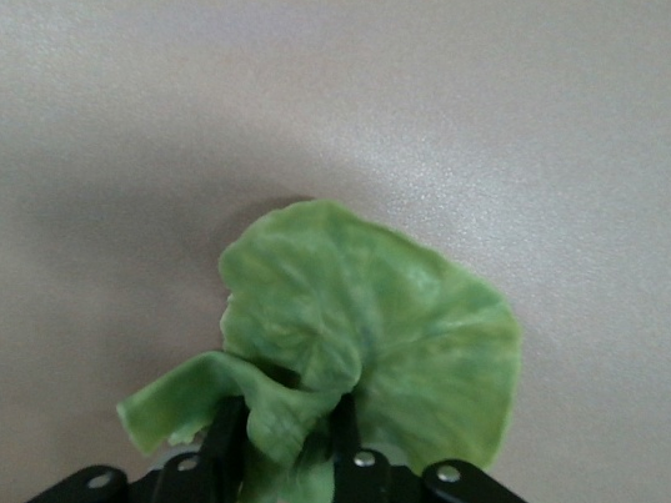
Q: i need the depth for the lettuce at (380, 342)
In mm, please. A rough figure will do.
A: Close to 138 millimetres.
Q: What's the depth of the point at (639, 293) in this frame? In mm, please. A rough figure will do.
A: Around 152 millimetres.
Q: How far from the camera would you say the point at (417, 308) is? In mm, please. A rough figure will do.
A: It's roughly 136 millimetres from the lens.
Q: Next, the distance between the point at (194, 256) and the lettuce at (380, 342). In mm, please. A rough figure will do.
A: ~62 millimetres
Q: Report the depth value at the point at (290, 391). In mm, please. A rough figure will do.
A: 133 millimetres from the camera.
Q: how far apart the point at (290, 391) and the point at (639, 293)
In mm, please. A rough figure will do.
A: About 111 millimetres, straight-line.
